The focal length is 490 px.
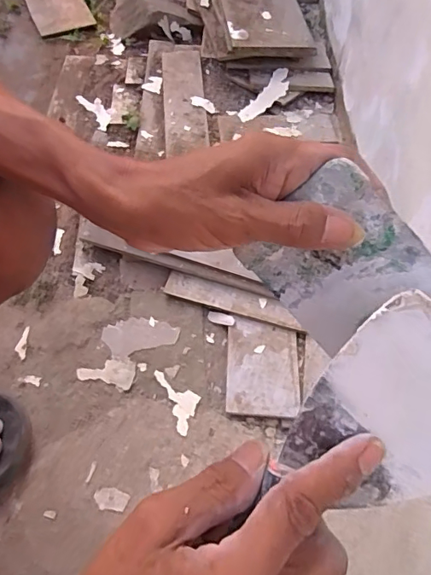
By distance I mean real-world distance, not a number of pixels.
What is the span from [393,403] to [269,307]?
0.425m

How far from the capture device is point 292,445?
0.248 m

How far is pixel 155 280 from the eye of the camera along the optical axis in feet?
2.319

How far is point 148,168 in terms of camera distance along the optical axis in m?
0.240

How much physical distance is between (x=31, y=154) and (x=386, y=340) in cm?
20.1

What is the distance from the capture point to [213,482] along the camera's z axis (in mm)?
242

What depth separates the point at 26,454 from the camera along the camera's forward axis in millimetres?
572

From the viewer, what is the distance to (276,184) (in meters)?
0.235

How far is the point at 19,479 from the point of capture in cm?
56.2

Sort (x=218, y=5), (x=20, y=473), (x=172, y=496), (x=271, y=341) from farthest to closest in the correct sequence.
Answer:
(x=218, y=5) → (x=271, y=341) → (x=20, y=473) → (x=172, y=496)

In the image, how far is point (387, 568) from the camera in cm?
55.1

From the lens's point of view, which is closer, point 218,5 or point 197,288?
point 197,288

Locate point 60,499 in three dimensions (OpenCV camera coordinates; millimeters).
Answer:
(-166, 219, 545)

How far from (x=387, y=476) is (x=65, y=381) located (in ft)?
1.539

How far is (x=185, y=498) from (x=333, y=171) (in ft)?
0.542

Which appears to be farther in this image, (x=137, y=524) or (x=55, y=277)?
(x=55, y=277)

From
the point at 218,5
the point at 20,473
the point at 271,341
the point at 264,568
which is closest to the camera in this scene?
the point at 264,568

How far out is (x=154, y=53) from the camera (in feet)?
2.996

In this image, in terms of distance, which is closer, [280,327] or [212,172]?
[212,172]

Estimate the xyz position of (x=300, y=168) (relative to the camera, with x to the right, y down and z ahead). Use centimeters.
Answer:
(4.2, -5.9, 23.8)

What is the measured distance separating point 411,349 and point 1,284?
0.262 meters

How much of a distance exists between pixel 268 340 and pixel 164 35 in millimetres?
678

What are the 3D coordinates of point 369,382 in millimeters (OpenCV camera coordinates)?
(69, 41, 239)
